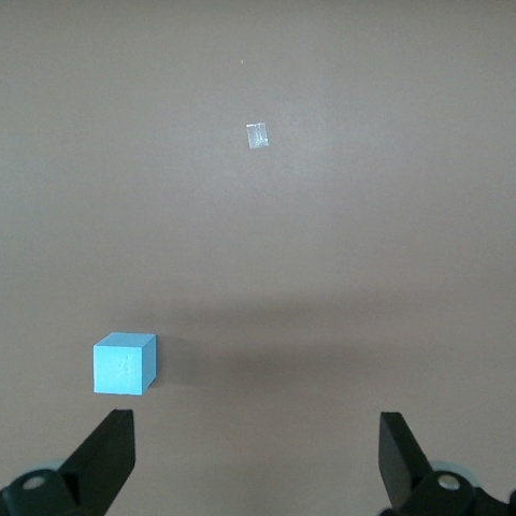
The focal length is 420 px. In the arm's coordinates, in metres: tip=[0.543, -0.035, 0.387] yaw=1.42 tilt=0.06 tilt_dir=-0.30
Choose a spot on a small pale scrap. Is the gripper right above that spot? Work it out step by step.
Small pale scrap: pixel (256, 129)
Spot straight below the gripper: (280, 265)
Gap right in the image ≈ -0.026 m
Gap up in the image ≈ 0.174 m
Image right, in the arm's axes = (cos(yaw), sin(yaw)) = (cos(1.42), sin(1.42)) = (0.150, 0.989)
Image up, in the arm's axes = (-sin(yaw), cos(yaw)) = (-0.989, 0.150)
Move = gap right × image right + gap up × image up = -0.026 × (0.150, 0.989) + 0.174 × (-0.989, 0.150) = (-0.176, 0.000) m
New position = tip + move = (0.543, -0.035) + (-0.176, 0.000) = (0.367, -0.035) m
Distance to move = √((-0.176)² + 0.000²) = 0.176 m
Lined up (within 0.02 m)? 0.176 ≥ 0.02, so no
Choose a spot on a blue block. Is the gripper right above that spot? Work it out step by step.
Blue block: pixel (125, 357)
Spot straight below the gripper: (280, 265)
Gap right in the image ≈ -0.190 m
Gap up in the image ≈ -0.102 m
Image right, in the arm's axes = (cos(yaw), sin(yaw)) = (cos(1.42), sin(1.42)) = (0.150, 0.989)
Image up, in the arm's axes = (-sin(yaw), cos(yaw)) = (-0.989, 0.150)
Move = gap right × image right + gap up × image up = -0.190 × (0.150, 0.989) + (-0.102) × (-0.989, 0.150) = (0.072, -0.203) m
New position = tip + move = (0.543, -0.035) + (0.072, -0.203) = (0.615, -0.238) m
Distance to move = √(0.072² + (-0.203)²) = 0.215 m
Lined up (within 0.02 m)? 0.215 ≥ 0.02, so no
